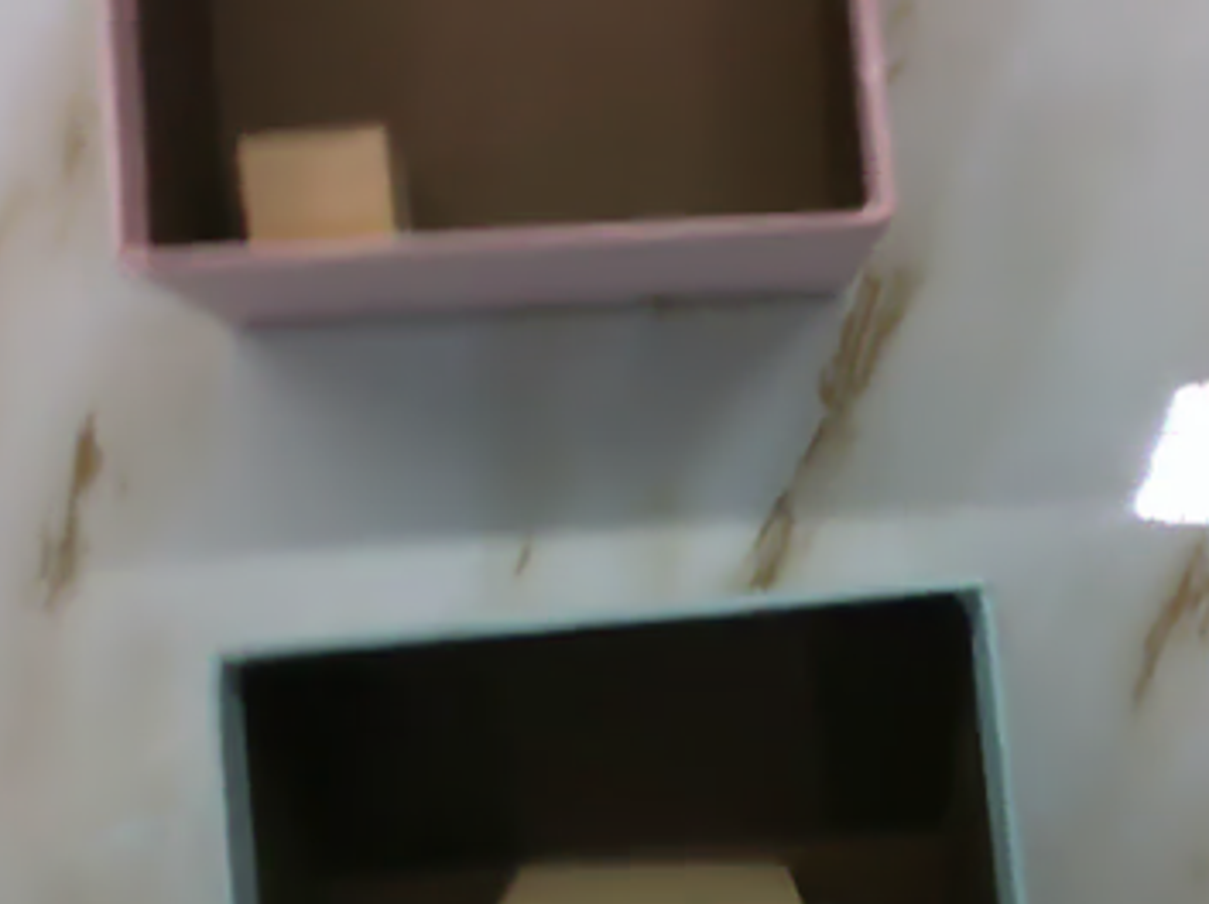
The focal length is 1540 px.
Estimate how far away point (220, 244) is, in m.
0.34
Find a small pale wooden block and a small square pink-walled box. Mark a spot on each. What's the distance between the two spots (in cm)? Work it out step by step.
Small pale wooden block: at (316, 172), depth: about 32.5 cm
Small square pink-walled box: at (611, 63), depth: about 35.7 cm
Offset across the image: about 6.8 cm
Depth offset = 35.7 - 32.5 = 3.2 cm
Distance = sqrt(offset across the image^2 + depth offset^2) = sqrt(6.8^2 + 3.2^2) = 7.5 cm
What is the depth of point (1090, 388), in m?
0.36
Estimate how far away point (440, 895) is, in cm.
34.6
